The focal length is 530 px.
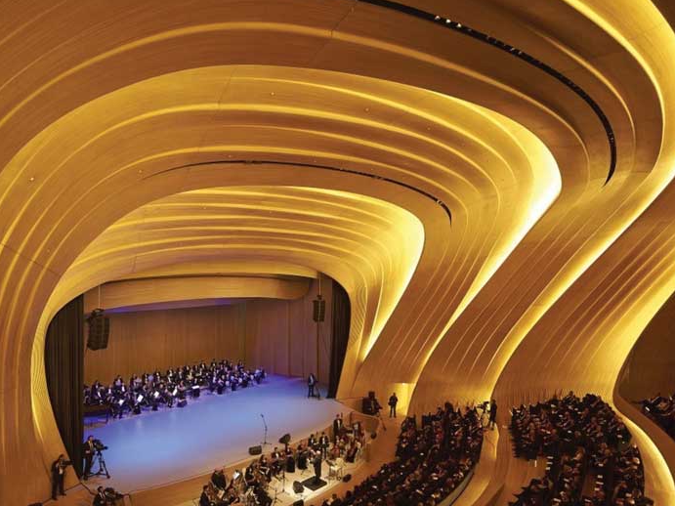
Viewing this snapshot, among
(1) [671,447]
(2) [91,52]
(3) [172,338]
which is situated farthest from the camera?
(3) [172,338]

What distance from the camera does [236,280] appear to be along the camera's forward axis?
69.4 feet

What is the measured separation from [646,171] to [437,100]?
432 centimetres

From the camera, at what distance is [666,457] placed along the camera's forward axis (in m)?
9.34

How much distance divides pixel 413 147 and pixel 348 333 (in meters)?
14.0

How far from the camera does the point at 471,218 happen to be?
13444 millimetres

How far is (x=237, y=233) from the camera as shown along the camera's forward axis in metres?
15.6

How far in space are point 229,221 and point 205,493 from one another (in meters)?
6.94

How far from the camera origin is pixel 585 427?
13.0 metres

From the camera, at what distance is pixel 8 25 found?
3.33 m

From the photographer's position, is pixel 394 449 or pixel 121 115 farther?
pixel 394 449

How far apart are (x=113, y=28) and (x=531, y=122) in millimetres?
5456

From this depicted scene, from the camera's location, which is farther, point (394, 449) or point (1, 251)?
point (394, 449)

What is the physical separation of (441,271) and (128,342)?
1410 centimetres

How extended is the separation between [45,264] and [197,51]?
18.7 feet

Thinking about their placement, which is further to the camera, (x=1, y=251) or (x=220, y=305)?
(x=220, y=305)

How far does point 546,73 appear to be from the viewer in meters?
5.97

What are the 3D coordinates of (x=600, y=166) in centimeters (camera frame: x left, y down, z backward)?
(-461, -151, -933)

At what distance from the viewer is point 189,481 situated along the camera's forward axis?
1158 cm

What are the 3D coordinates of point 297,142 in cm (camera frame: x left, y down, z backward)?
(65, -180, -868)

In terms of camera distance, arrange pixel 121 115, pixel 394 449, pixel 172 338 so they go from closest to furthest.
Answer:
pixel 121 115
pixel 394 449
pixel 172 338

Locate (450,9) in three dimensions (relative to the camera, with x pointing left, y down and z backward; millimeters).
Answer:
(-973, -2090, -4610)

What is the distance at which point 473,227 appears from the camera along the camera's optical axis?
1376 cm
